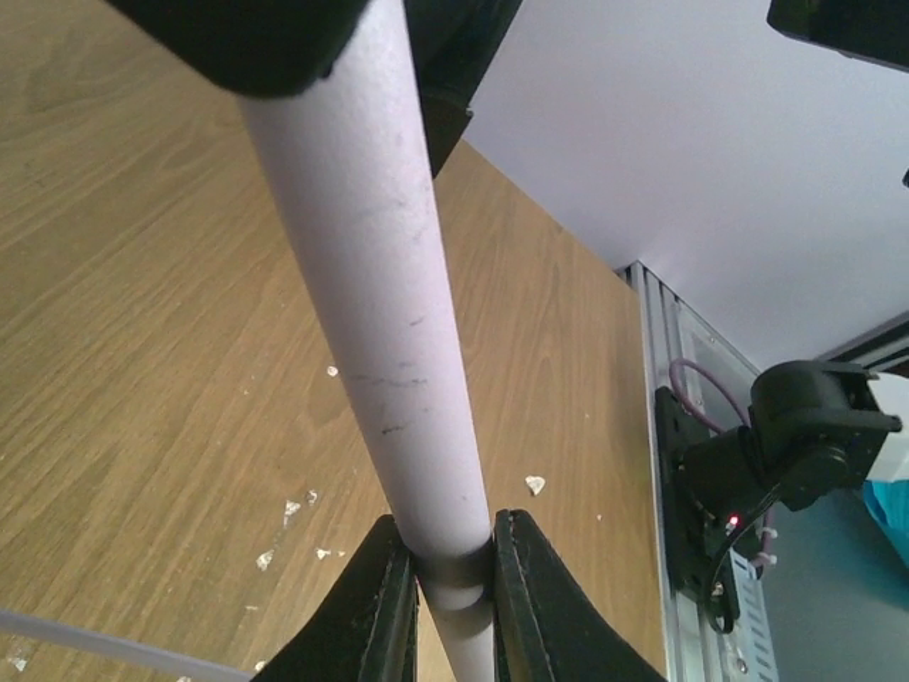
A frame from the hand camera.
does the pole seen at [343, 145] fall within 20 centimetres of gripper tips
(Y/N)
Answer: Y
